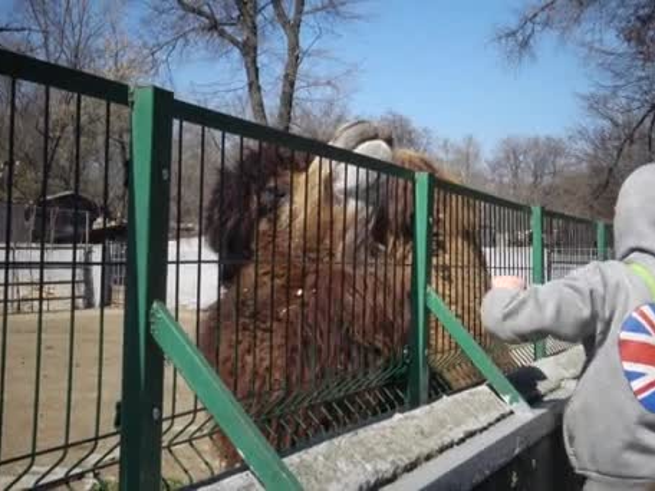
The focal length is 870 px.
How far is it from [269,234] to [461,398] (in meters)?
1.39

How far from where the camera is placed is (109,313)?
113 inches

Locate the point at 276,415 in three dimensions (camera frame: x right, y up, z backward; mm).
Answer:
(-181, -606, -3094)

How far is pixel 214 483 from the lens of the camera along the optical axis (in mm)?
2493

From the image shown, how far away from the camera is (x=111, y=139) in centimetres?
246

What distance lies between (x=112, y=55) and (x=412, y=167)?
2434cm

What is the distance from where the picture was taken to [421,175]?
4.07 metres

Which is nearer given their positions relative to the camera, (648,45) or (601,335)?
(601,335)

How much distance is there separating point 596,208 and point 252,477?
35.0 metres

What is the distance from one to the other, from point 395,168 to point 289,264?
0.91m

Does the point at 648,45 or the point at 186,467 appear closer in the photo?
the point at 186,467

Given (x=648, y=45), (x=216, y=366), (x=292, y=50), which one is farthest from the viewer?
(x=648, y=45)

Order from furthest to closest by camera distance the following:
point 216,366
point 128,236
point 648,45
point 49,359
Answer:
point 648,45, point 49,359, point 216,366, point 128,236

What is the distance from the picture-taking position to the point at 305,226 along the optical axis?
10.9ft

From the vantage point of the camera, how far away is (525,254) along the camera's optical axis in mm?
5983

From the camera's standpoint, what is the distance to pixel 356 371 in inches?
144

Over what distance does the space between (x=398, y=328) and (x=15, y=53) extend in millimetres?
2439

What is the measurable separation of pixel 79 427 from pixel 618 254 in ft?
7.61

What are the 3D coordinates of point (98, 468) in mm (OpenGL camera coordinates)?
(-612, -597, -2339)

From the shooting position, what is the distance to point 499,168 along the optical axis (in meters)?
66.0

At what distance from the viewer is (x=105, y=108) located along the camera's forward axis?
7.52ft

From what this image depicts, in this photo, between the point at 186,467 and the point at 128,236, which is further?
the point at 186,467

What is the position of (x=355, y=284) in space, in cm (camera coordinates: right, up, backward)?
(12, -17, -367)
